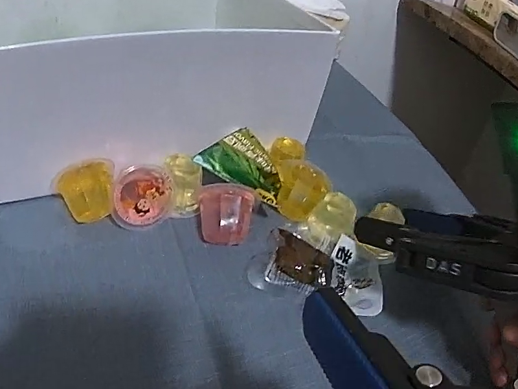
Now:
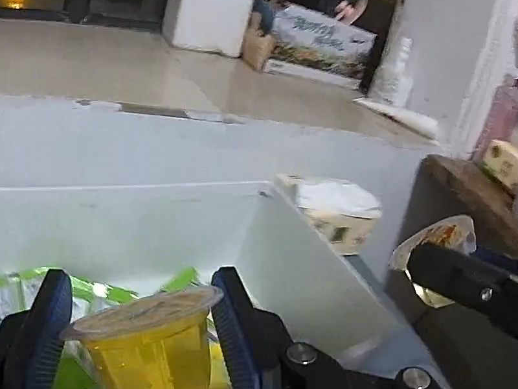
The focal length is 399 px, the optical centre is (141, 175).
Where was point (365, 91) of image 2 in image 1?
out of view
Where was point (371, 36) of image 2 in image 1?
out of view
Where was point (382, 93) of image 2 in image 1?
out of view
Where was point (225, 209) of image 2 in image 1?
out of view
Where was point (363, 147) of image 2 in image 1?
out of view
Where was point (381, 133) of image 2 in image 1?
out of view
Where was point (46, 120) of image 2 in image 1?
out of view
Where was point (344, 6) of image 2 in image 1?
out of view
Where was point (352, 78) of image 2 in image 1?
out of view
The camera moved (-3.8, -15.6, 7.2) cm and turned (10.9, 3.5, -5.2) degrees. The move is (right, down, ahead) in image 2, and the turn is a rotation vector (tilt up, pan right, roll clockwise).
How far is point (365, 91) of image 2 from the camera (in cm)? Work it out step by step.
Match in image 1: out of view, so can't triangulate
Estimated depth ≈ 89.2 cm
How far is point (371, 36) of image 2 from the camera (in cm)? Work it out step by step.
Match in image 1: out of view, so can't triangulate
Estimated depth ≈ 82.7 cm
